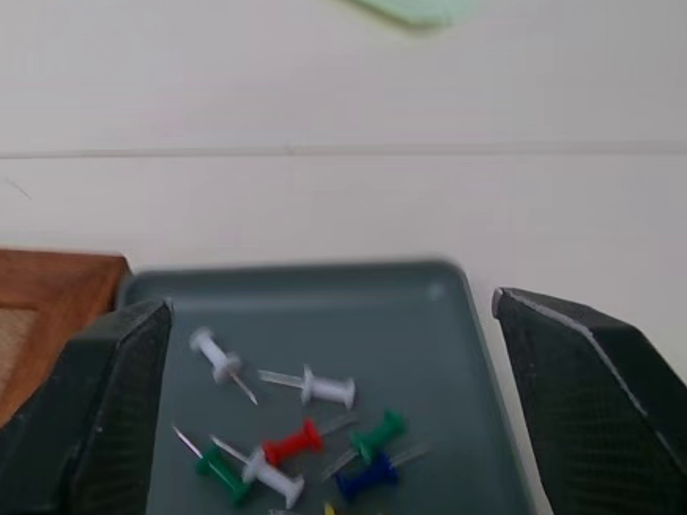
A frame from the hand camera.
Between pixel (208, 342) and pixel (653, 375), the one that lies farther from the camera is pixel (208, 342).
Of the two, pixel (678, 410) and pixel (536, 441), the one nearest the camera is pixel (678, 410).
The camera sees pixel (281, 451) at a depth of 6 inches.
From the lens, pixel (375, 489) is about 6 inches away.
